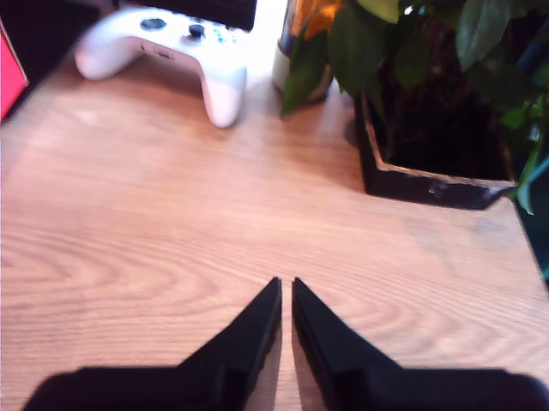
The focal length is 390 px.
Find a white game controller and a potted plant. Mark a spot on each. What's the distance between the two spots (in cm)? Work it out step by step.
White game controller: at (171, 50), depth ≈ 34.7 cm
Potted plant: at (430, 128), depth ≈ 38.2 cm
Offset in the image plane ≈ 25.0 cm
Depth offset = 38.2 − 34.7 = 3.5 cm
Total distance = √(offset in the image plane² + depth offset²) = √(25.0² + 3.5²) = 25.2 cm
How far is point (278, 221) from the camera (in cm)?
31.4
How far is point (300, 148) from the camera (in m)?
0.368
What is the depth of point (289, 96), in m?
0.377
